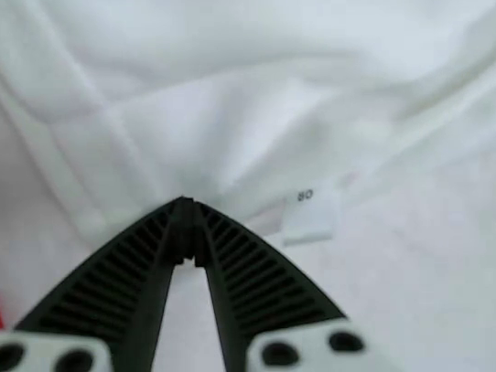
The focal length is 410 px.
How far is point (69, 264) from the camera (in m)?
0.14
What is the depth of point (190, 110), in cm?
13.1
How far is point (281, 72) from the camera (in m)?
0.12
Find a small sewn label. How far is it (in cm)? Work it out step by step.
Position in the image: (312, 209)
Endpoints: (283, 218), (338, 211)
Apparent span = sqrt((338 - 283)**2 + (218 - 211)**2) = 55 px
Physical span ~ 1.9 cm
Distance from the camera = focal length * physical span / apparent span = 410 * 1.9 / 55 = 14.2 cm
